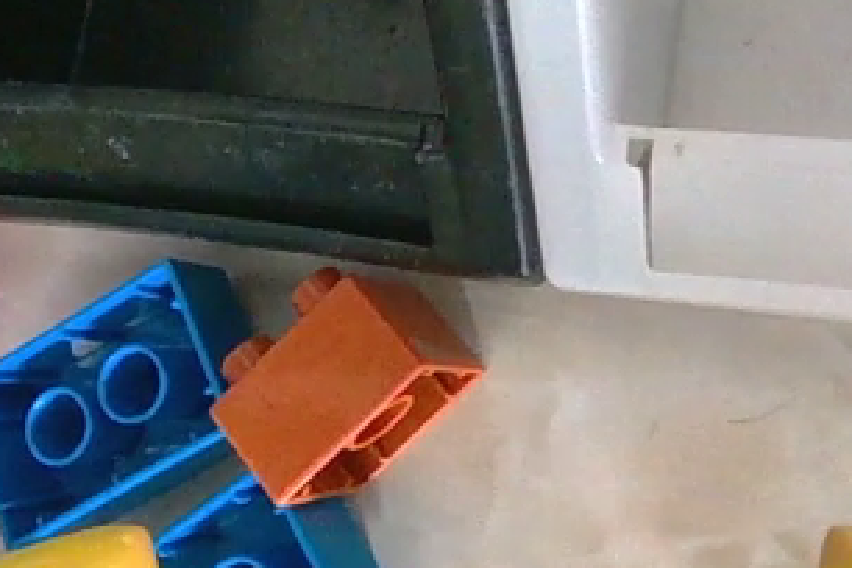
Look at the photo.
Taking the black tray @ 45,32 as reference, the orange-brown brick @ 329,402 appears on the right side in the photo.
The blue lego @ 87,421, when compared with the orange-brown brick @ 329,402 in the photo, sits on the left.
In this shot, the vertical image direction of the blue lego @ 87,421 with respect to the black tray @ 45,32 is down.
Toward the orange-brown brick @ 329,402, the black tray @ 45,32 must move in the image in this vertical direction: down.
